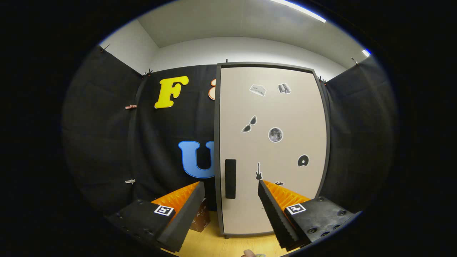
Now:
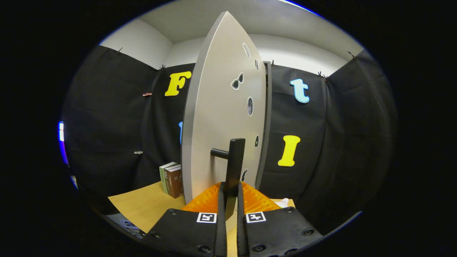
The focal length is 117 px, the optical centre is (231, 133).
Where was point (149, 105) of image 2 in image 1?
[135, 120]
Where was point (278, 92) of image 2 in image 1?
hidden
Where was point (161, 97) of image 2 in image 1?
[150, 110]
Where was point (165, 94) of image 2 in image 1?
[155, 106]
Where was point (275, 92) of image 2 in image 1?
hidden
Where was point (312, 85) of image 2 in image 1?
hidden
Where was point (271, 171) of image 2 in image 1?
hidden
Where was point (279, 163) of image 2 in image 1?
hidden
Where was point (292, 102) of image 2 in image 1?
hidden
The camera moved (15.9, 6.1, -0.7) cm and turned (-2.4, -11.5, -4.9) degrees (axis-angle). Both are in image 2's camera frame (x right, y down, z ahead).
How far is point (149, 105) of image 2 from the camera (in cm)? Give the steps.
Same point in image 1: (135, 120)
Lens distortion: too large to triangulate
Depth ≈ 93.5 cm
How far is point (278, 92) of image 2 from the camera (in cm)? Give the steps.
Same point in image 1: hidden, so can't triangulate
Depth ≈ 96.4 cm
